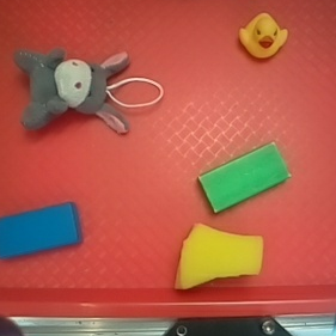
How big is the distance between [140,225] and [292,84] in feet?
0.510

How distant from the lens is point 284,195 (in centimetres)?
28.4

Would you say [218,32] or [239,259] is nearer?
[239,259]

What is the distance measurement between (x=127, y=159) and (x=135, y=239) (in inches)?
2.32

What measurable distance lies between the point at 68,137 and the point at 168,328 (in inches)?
6.20

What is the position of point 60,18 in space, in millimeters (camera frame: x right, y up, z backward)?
(-84, 117, -314)

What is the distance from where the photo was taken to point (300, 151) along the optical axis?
0.288m

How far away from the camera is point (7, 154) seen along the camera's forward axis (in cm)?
30.1

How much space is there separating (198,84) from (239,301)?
0.527 feet

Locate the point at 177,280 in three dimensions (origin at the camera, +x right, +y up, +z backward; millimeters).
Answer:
(6, -75, -262)

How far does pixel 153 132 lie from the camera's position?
296 mm

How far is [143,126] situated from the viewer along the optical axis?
0.975ft

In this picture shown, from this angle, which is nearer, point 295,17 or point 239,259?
point 239,259

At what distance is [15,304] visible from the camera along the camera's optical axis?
0.899 feet

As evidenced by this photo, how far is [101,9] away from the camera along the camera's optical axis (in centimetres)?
31.3

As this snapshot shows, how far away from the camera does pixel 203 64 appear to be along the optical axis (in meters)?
0.302

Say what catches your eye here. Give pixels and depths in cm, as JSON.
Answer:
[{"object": "small dark-gray plush animal", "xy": [66, 89], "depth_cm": 26.9}]
